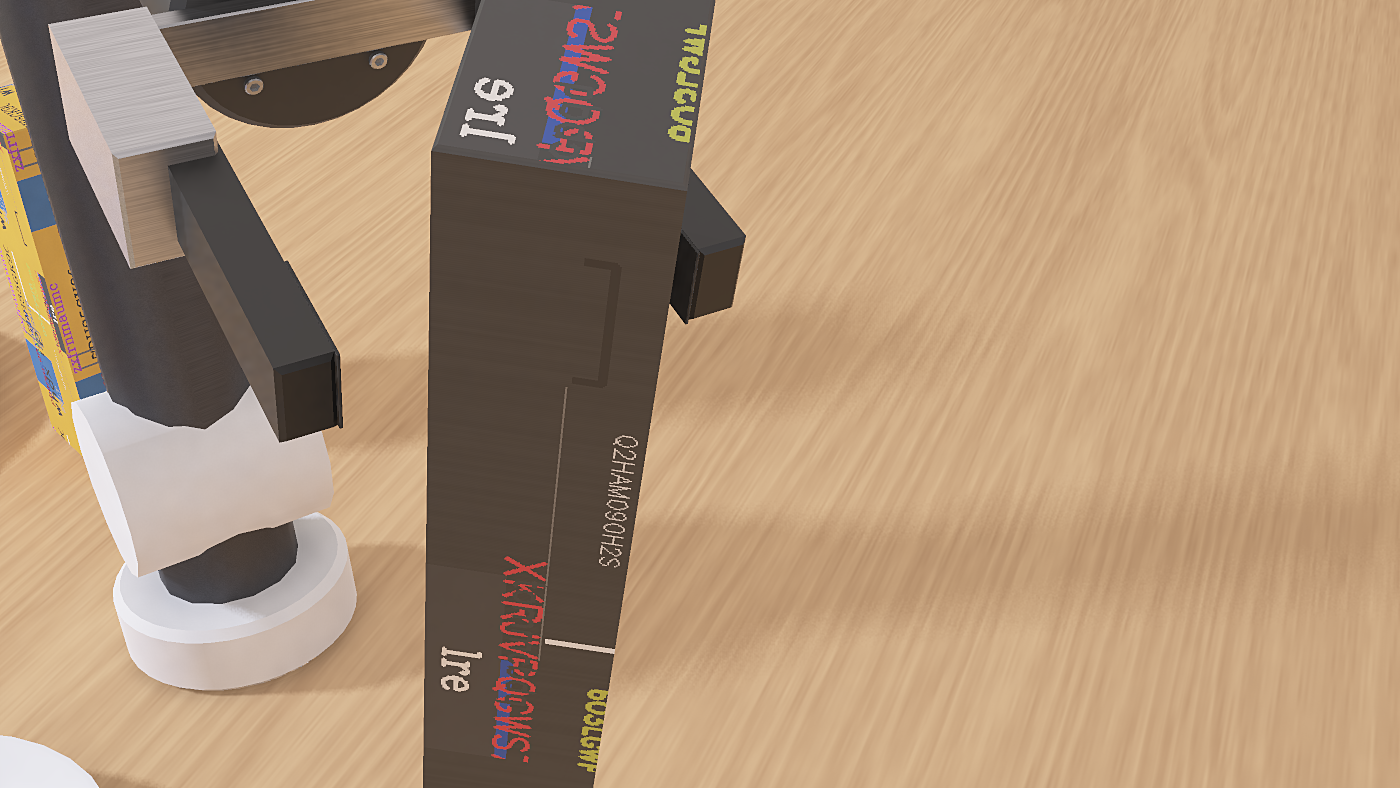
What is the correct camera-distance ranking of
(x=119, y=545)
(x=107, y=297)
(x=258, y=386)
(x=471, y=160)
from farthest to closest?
(x=119, y=545), (x=107, y=297), (x=258, y=386), (x=471, y=160)

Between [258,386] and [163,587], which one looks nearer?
[258,386]

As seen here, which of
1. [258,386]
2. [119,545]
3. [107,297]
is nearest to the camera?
[258,386]

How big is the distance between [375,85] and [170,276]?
26.7 cm

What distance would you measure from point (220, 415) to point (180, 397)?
19 mm

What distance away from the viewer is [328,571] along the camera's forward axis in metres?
0.76

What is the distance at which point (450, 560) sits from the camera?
1.019 feet

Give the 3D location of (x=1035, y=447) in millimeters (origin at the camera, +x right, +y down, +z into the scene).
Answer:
(180, 29, 880)

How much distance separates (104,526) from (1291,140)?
0.86 m

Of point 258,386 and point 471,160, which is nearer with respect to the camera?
point 471,160

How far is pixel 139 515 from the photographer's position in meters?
0.69

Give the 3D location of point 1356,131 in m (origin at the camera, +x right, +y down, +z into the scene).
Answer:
(0.486, -0.194, 1.216)

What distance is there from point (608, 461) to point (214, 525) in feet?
1.54

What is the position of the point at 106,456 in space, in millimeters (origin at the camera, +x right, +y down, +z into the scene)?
(-247, 26, 684)

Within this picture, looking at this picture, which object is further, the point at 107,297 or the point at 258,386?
the point at 107,297

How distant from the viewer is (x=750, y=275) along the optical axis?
3.504ft

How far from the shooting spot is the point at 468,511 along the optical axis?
0.30 metres

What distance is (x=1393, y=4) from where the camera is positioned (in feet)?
4.75

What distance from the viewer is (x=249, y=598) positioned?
2.444 ft

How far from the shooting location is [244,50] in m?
0.41

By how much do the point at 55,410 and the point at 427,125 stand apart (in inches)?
18.78

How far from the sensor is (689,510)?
33.33 inches

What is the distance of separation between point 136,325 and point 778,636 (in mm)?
313
